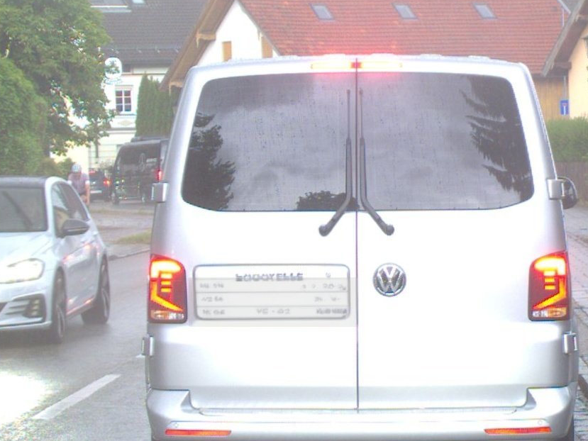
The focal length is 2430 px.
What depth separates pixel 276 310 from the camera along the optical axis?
391 inches

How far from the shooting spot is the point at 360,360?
9841mm

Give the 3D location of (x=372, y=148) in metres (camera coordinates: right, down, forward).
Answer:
(0.32, -0.29, 9.86)

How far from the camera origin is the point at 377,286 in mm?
9859

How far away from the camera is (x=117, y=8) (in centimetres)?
6681

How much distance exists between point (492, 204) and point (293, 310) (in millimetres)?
916

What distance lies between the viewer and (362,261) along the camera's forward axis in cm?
992

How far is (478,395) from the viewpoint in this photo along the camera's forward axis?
9818mm

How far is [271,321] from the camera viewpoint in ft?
32.5

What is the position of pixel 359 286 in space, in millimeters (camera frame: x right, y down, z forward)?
(262, 261, 9737)

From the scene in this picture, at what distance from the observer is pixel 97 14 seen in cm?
6445

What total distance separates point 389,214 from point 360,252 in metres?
0.19

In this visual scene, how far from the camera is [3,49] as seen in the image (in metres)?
56.8

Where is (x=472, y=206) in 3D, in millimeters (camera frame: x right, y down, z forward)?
(724, -56, 9850)
